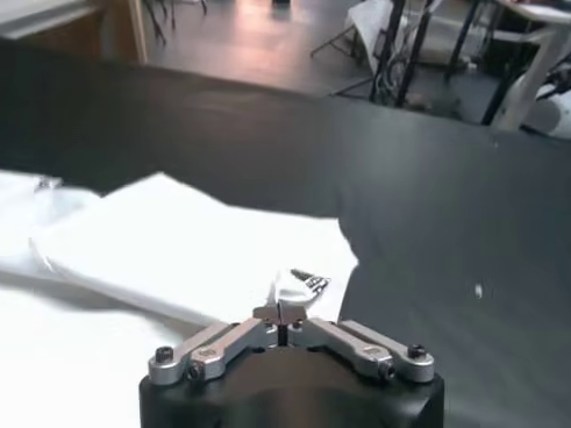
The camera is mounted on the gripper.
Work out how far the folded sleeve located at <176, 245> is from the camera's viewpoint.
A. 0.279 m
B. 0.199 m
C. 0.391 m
A
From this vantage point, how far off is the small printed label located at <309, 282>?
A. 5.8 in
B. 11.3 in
B
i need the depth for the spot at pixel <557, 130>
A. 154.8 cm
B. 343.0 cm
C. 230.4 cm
C
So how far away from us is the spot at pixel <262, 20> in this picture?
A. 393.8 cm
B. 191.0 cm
A
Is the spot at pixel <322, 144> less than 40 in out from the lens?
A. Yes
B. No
A
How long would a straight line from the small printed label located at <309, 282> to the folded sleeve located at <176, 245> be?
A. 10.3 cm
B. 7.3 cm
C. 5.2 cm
A
